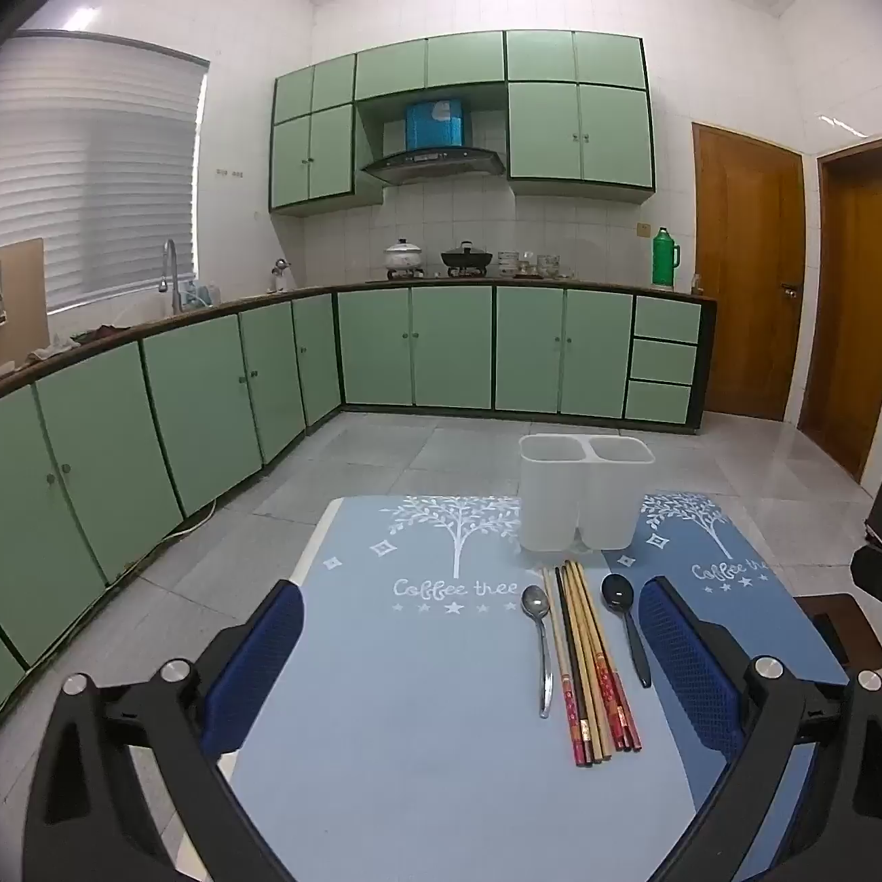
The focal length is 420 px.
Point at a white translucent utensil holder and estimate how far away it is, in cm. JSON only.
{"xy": [589, 482], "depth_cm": 44.3}
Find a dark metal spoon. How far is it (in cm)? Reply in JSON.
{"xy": [615, 586], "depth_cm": 39.9}
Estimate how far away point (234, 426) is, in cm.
150.2
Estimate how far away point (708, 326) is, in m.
1.86
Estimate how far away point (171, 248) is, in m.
1.34
